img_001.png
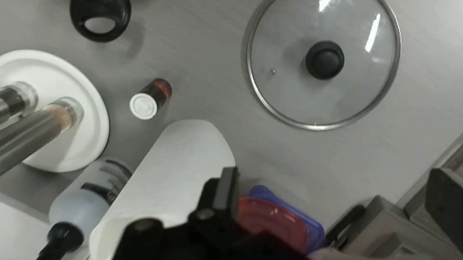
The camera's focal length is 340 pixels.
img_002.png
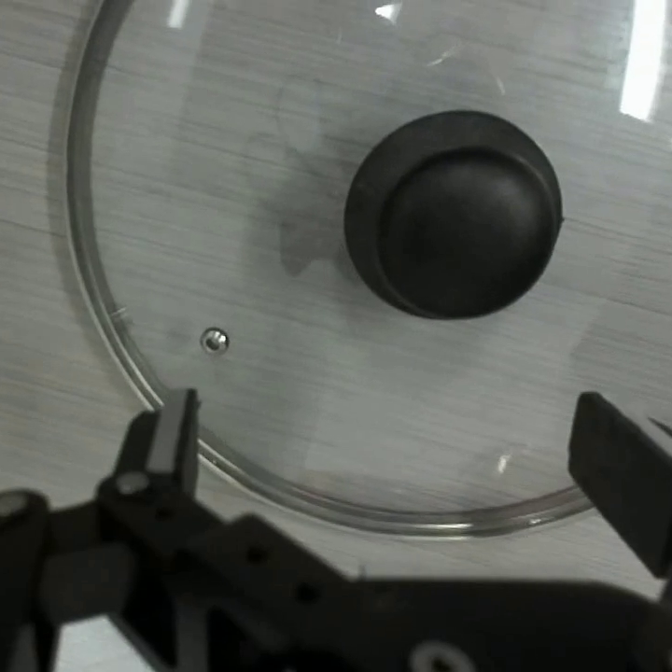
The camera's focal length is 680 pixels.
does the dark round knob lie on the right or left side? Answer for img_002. Right
